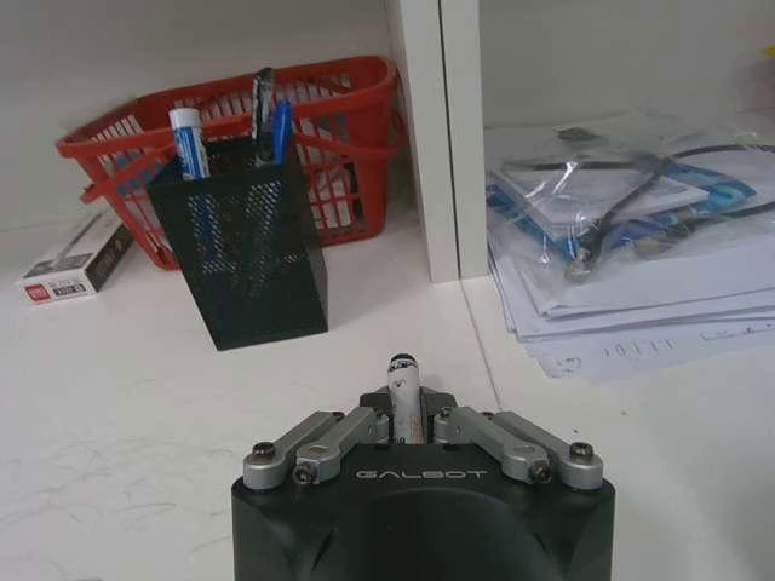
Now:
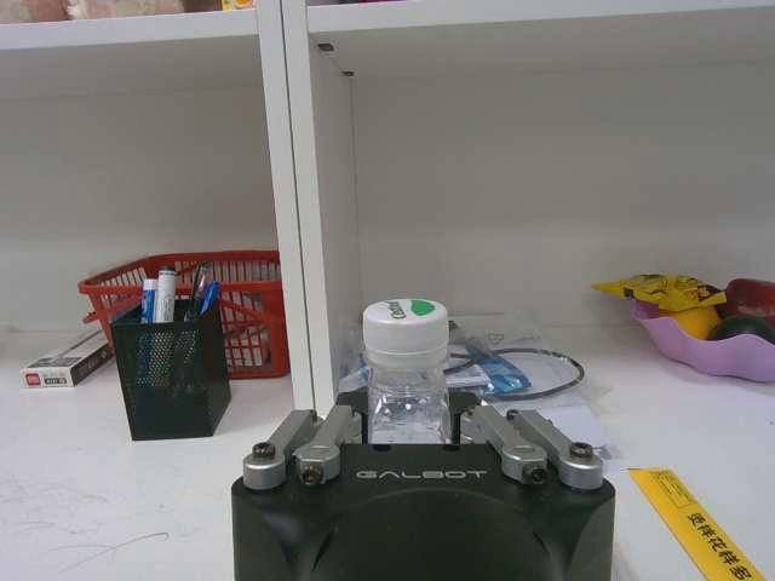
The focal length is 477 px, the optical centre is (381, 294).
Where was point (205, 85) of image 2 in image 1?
out of view
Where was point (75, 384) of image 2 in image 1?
[97, 290]
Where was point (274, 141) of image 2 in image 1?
out of view
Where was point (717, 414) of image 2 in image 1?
out of view
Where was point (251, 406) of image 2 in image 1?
[358, 283]
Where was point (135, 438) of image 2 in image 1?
[220, 348]
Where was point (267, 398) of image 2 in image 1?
[373, 266]
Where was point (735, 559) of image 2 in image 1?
out of view
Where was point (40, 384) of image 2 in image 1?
[50, 297]
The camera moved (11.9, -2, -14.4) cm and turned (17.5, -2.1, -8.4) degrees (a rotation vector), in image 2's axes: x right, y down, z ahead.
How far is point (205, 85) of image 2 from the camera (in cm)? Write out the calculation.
Match in image 1: out of view, so can't triangulate
Depth ≈ 56.9 cm
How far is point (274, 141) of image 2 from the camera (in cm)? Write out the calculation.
Match in image 1: out of view, so can't triangulate
Depth ≈ 38.0 cm
